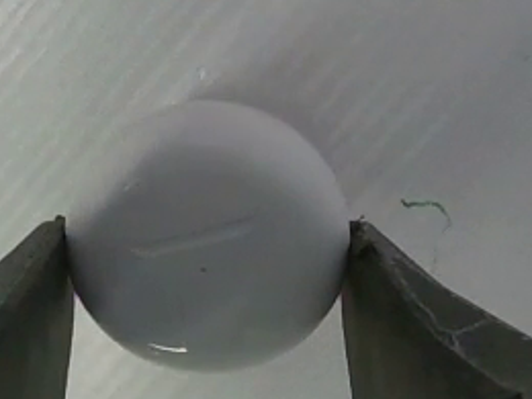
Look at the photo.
The white disc seen at (209, 246) is approximately 4.3 cm in width.
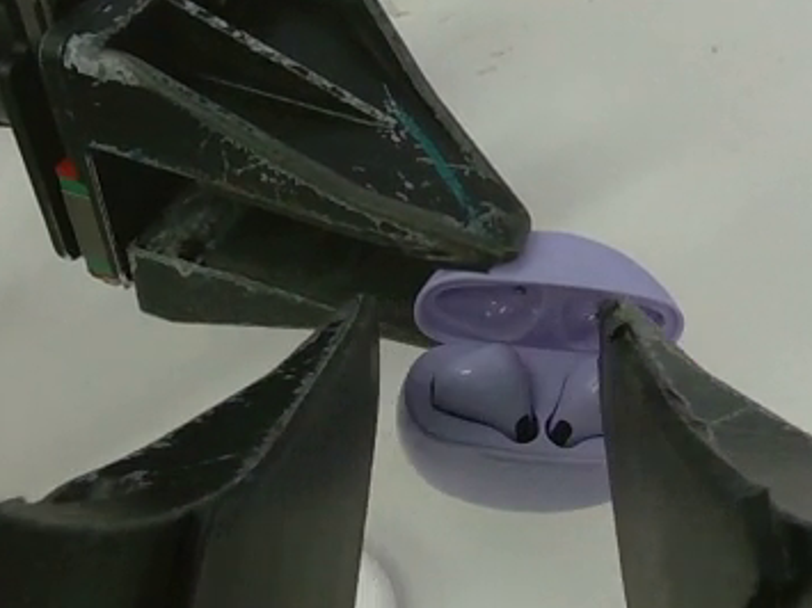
The lilac earbud seen at (479, 382) is approximately 1.7 cm in width.
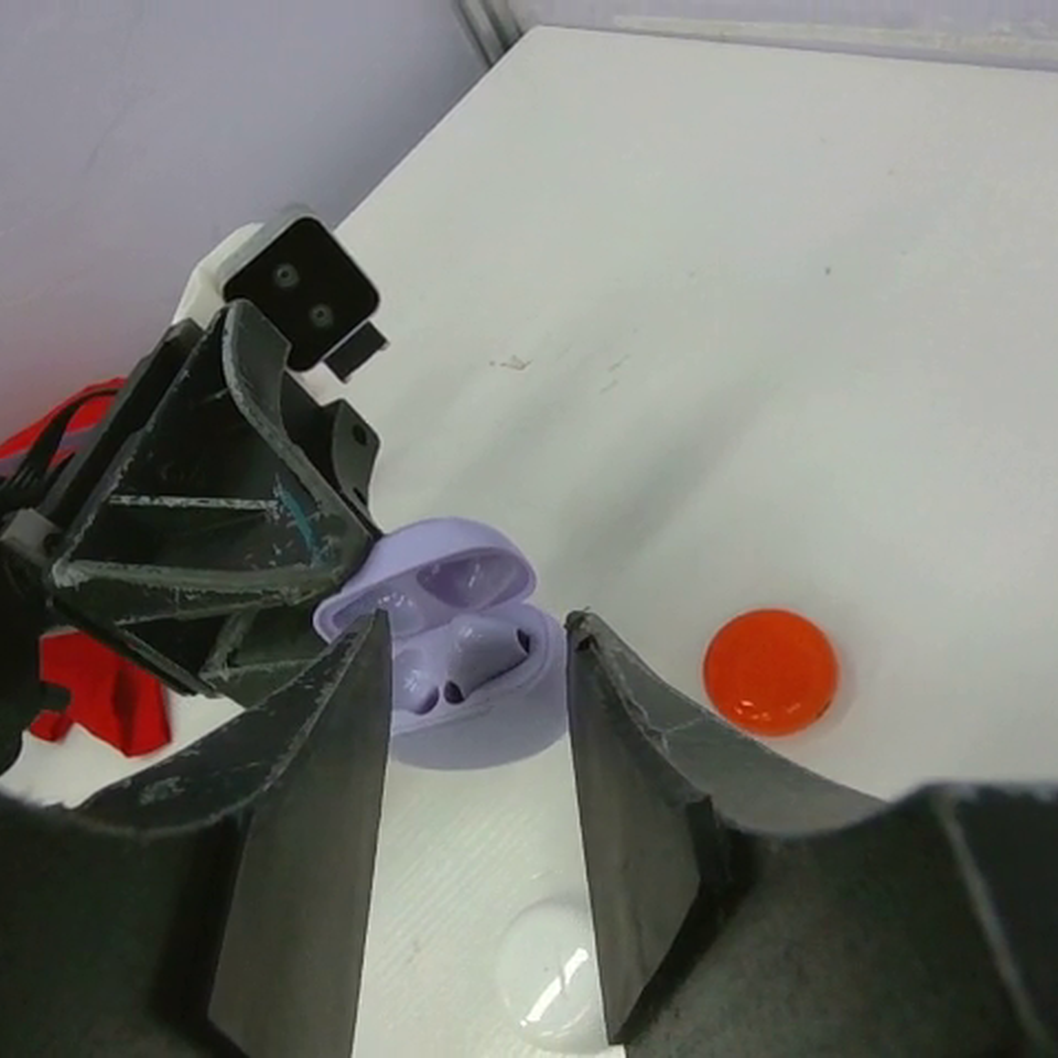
The red disc seen at (770, 662) is approximately 4.8 cm in width.
